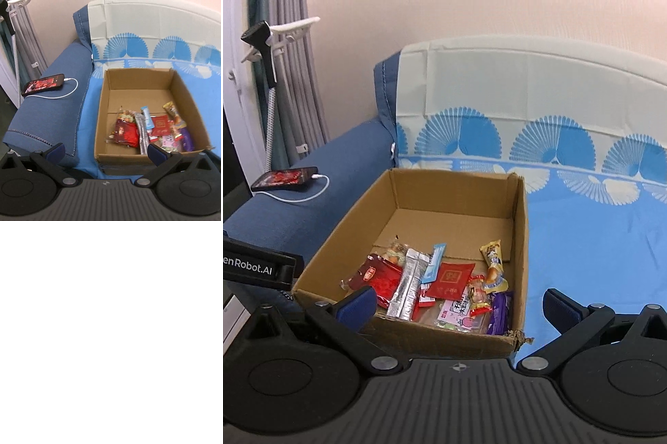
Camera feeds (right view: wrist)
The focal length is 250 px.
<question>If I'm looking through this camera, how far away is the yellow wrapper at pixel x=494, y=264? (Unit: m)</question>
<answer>0.382 m</answer>
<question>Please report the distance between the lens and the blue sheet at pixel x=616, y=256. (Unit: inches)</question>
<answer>16.9 in</answer>
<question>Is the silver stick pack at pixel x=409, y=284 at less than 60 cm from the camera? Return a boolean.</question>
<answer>True</answer>
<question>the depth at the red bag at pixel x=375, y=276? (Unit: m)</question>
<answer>0.375 m</answer>
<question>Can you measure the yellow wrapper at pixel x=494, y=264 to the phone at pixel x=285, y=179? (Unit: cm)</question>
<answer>44.3 cm</answer>
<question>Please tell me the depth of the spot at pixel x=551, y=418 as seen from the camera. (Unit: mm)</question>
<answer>35 mm</answer>
